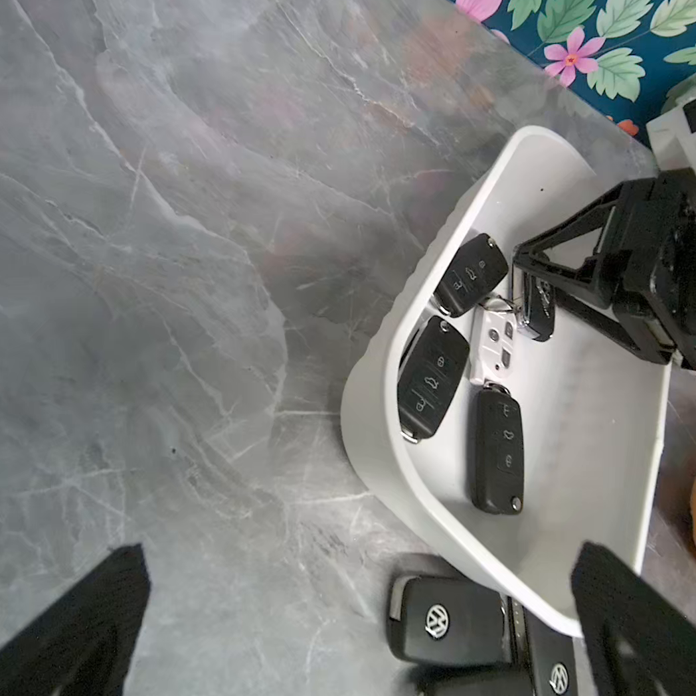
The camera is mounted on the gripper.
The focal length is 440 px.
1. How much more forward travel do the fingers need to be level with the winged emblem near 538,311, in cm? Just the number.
20.1
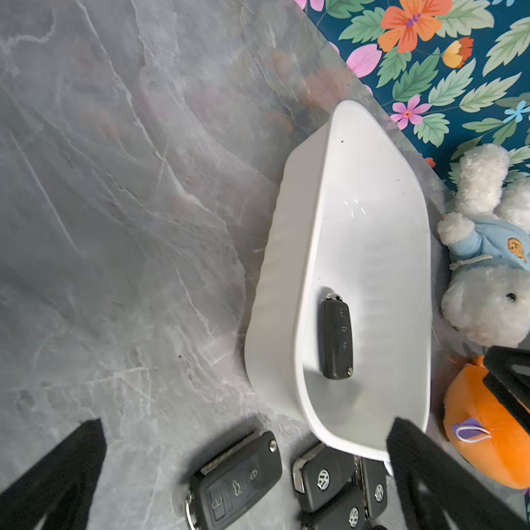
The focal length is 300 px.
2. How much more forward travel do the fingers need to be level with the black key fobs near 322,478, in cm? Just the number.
7.0
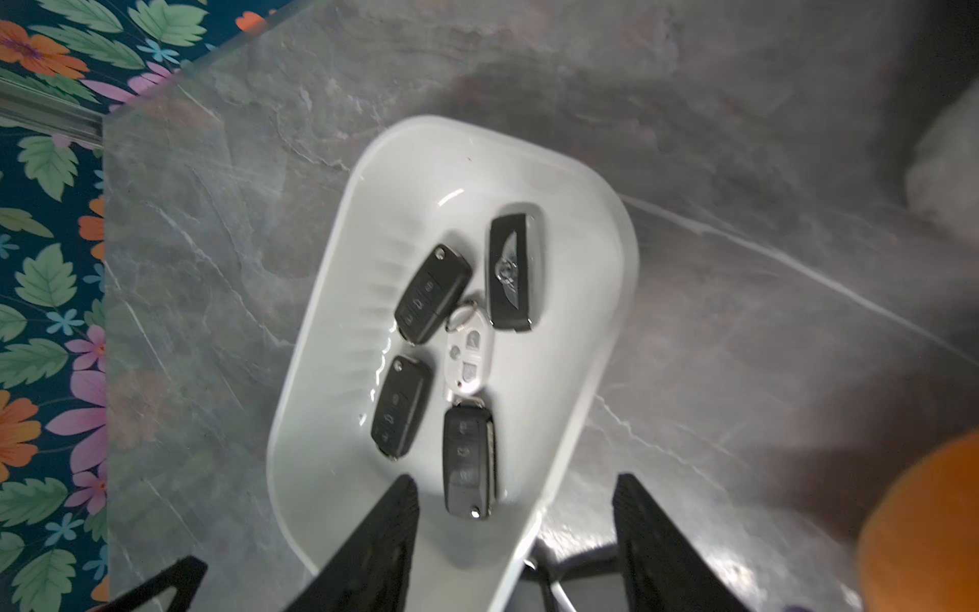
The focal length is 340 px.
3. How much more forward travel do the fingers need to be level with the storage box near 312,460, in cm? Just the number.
8.4
